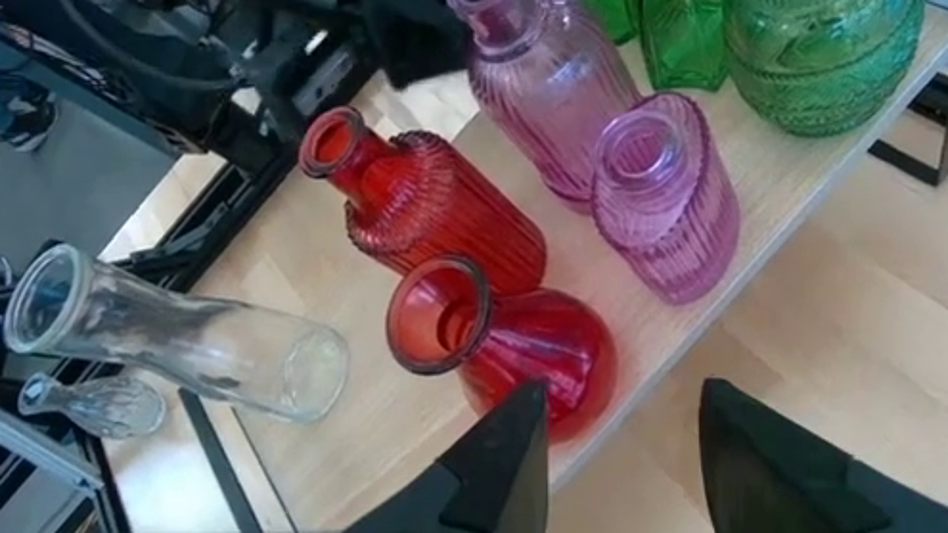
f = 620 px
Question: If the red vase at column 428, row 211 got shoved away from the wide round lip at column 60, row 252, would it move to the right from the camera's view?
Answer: Yes

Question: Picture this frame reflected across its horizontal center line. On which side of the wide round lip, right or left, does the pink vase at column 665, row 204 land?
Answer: Right

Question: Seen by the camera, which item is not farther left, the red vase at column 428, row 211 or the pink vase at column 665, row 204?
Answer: The pink vase

